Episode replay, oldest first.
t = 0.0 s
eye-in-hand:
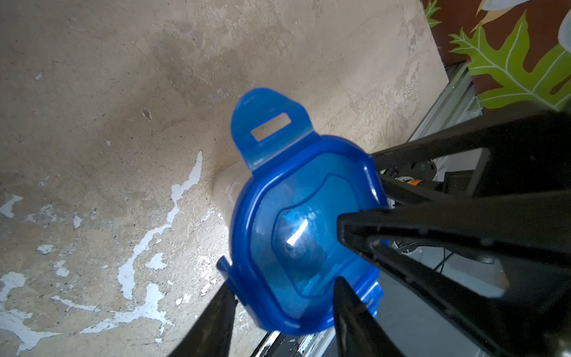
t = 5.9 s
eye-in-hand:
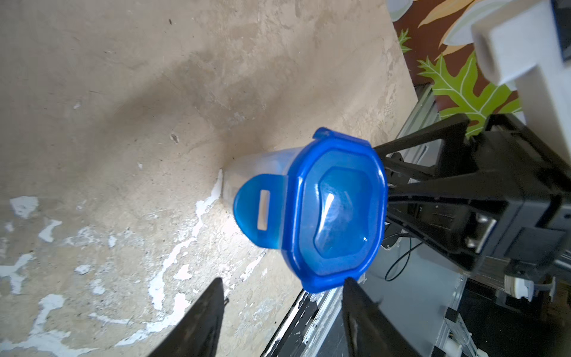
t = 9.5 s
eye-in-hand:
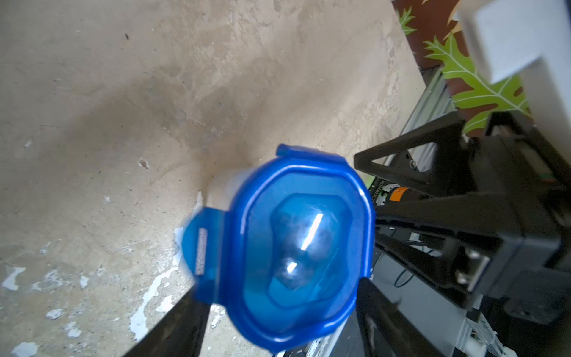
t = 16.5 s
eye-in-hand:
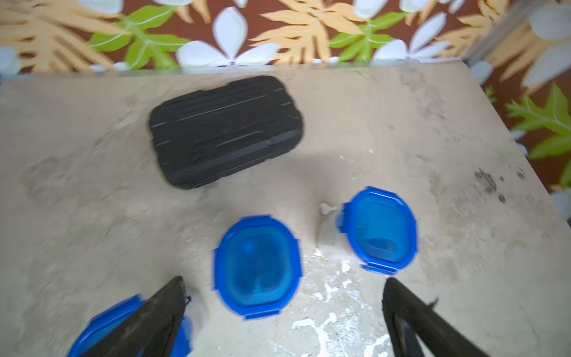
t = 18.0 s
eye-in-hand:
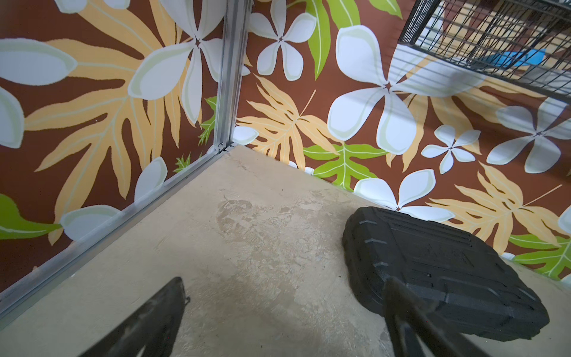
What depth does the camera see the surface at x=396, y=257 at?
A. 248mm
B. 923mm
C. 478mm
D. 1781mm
A
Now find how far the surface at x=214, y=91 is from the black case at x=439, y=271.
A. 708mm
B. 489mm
B
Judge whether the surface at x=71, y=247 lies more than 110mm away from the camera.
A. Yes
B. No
A
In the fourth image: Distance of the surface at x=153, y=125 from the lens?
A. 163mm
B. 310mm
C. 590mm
B
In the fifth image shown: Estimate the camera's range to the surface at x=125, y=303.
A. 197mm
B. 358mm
A
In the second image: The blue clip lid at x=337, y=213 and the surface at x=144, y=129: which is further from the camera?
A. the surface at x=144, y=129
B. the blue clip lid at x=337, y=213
A
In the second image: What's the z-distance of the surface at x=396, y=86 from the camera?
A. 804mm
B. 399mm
B
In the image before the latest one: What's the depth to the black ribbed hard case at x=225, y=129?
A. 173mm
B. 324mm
B
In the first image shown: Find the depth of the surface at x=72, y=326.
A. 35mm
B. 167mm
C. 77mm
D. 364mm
B
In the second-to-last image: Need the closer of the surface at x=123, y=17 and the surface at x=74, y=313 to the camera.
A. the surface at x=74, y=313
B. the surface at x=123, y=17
A
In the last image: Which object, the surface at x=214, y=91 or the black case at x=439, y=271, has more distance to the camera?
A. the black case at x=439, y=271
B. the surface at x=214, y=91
B
